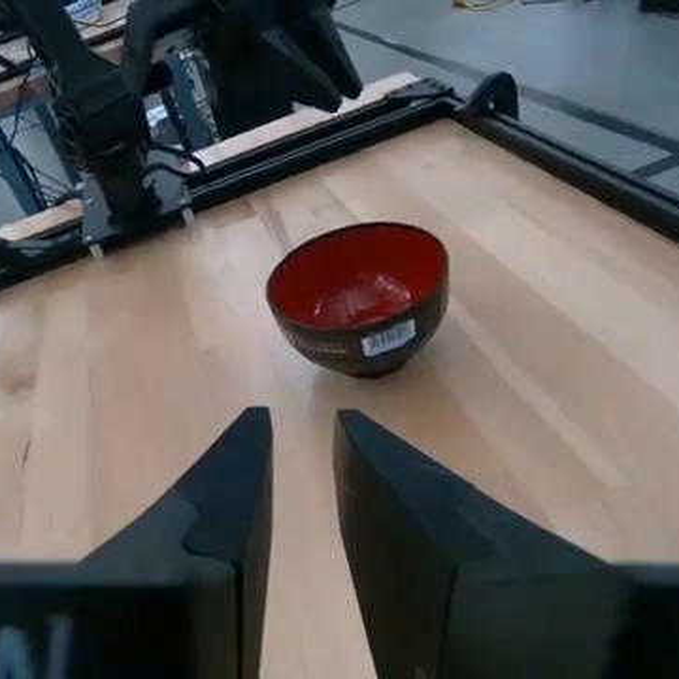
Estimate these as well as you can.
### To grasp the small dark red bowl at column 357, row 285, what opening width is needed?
4.3in

